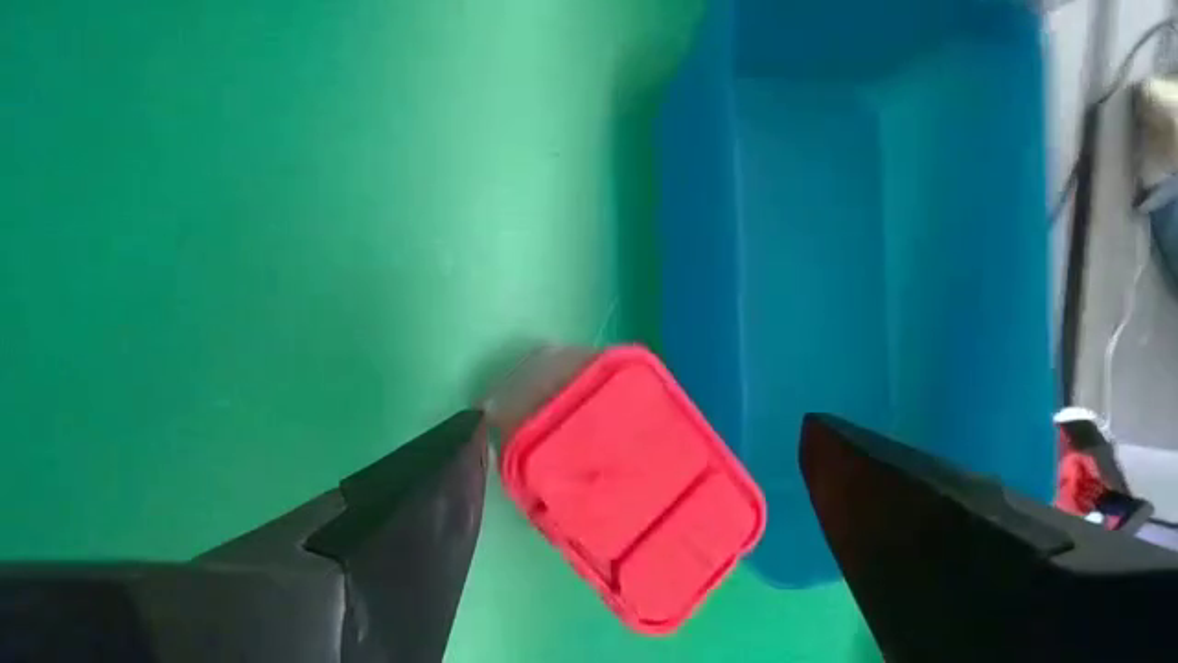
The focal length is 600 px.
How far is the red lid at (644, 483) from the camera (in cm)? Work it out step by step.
Physical size ≈ 4.5 cm
Endpoints: (566, 556), (708, 425)
Size in the image = √((708 - 566)² + (556 - 425)²) = 193 px
Depth = focal length · physical size / size in the image = 600 · 4.5 / 193 = 14.0 cm
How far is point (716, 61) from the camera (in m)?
0.173
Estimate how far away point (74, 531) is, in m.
0.172
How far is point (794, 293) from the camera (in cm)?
25.0
